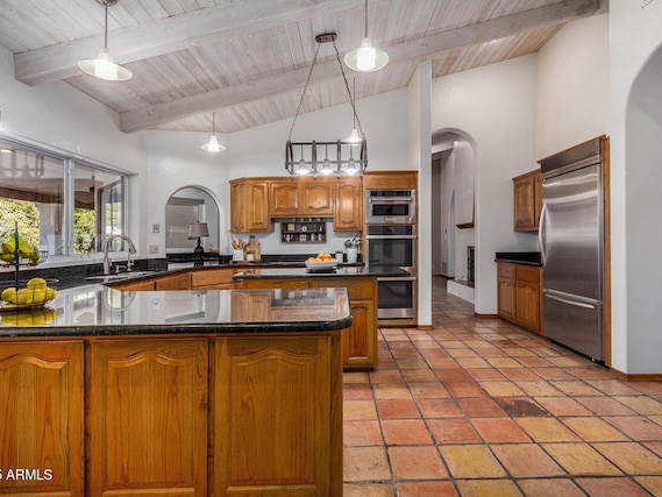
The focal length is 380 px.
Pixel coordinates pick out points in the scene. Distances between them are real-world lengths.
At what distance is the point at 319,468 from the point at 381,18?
382 cm

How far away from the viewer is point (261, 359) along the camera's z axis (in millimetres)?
1521

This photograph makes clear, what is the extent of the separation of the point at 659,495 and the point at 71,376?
2.60 m

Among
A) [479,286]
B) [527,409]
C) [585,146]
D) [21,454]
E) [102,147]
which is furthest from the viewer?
[479,286]

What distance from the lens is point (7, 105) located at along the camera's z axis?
309cm

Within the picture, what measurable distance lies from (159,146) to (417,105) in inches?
146

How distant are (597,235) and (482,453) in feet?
7.97

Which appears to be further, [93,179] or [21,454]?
[93,179]

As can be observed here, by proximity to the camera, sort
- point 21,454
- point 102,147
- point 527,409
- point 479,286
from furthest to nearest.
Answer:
1. point 479,286
2. point 102,147
3. point 527,409
4. point 21,454

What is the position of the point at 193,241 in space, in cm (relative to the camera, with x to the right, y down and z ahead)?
(-266, -13, 751)

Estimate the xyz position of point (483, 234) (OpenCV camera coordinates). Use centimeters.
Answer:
(228, -21, 565)

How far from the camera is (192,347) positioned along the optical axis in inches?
59.8

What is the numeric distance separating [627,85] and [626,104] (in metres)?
0.16

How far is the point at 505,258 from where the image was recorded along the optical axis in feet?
17.5

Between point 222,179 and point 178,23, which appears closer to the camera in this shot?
point 178,23

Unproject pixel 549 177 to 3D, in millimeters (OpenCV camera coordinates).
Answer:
(2434, -789, 4188)

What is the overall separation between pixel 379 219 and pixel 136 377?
4.12 metres

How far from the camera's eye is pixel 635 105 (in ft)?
10.2

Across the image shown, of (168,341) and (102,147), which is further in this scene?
(102,147)

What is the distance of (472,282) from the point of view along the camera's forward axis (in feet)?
23.3

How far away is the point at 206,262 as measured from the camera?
5729 mm

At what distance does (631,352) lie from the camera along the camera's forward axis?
3126 mm

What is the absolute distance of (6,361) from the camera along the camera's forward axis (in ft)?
4.92
